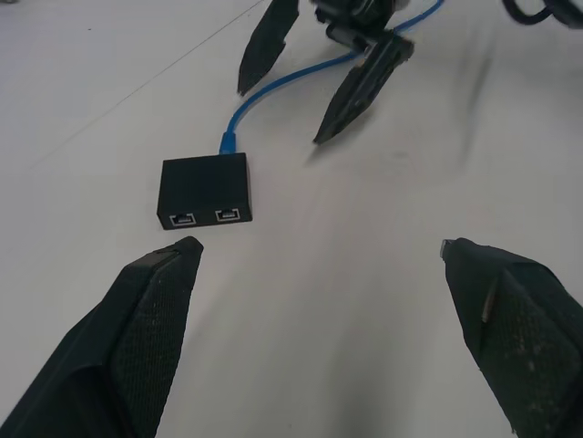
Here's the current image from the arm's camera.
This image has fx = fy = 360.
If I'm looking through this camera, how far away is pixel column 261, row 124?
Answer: I'd estimate 25.5 cm.
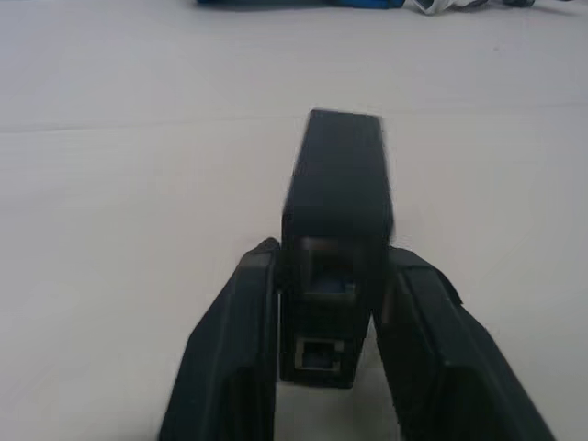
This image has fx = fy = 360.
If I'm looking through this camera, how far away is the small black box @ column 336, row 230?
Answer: I'd estimate 7.6 cm.
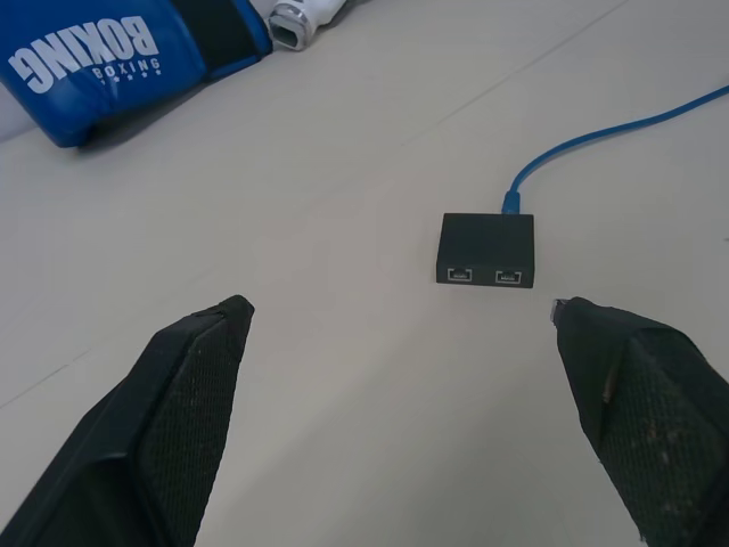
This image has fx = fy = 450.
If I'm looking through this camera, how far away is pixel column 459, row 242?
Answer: I'd estimate 25.5 cm.
